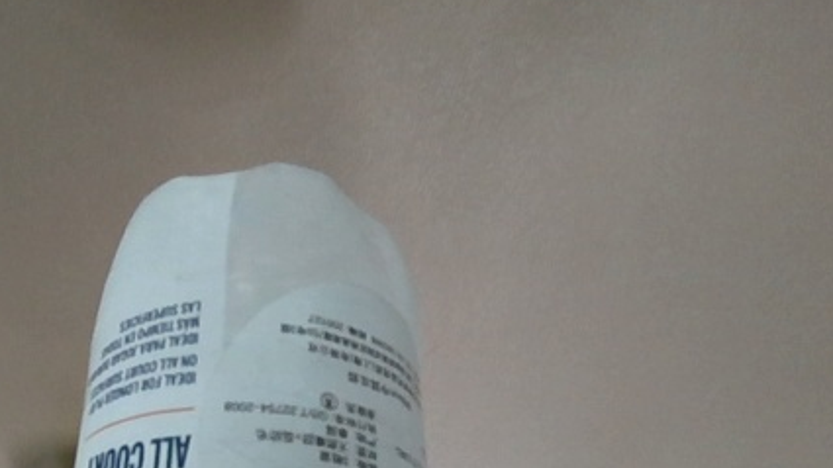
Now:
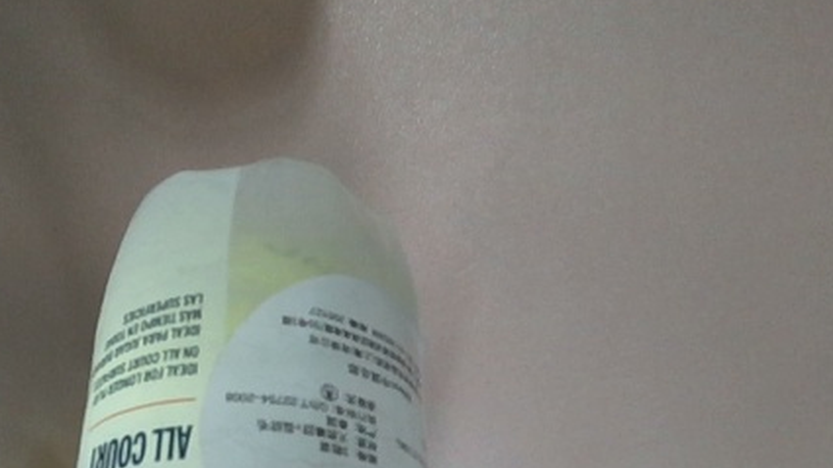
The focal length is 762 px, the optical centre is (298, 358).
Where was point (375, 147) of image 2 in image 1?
[454, 99]
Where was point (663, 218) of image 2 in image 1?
[733, 181]
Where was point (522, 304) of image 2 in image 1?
[584, 268]
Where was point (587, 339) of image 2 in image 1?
[646, 306]
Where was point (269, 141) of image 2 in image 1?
[350, 90]
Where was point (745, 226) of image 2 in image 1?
[815, 191]
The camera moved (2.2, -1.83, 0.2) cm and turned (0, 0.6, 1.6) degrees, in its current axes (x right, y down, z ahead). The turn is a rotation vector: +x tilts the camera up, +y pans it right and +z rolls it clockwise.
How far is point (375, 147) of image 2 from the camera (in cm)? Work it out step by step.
Match in image 1: (454, 99)
Lens distortion: small
Corrected for the turn = (454, 99) rotated by (0, -0.6, -1.6) degrees = (438, 95)
Shift in x = 438 - 375 = 63 px
Pixels from centre = 438 - 298 = 140 px
Depth = (focal length * move right - pixels from centre * move ahead) / shift = (762 * 2.2 - 140 * 0.2) / 63 = (1676.4 - 28) / 63 = 1648.4 / 63 = 26.2 cm
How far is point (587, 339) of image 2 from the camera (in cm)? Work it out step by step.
Match in image 1: (646, 306)
Lens distortion: small
Corrected for the turn = (646, 306) rotated by (0, -0.6, -1.6) degrees = (635, 297)
Shift in x = 635 - 587 = 48 px
Pixels from centre = 635 - 298 = 337 px
Depth = (focal length * move right - pixels from centre * move ahead) / shift = (762 * 2.2 - 337 * 0.2) / 48 = (1676.4 - 67.4) / 48 = 1609 / 48 = 33.5 cm
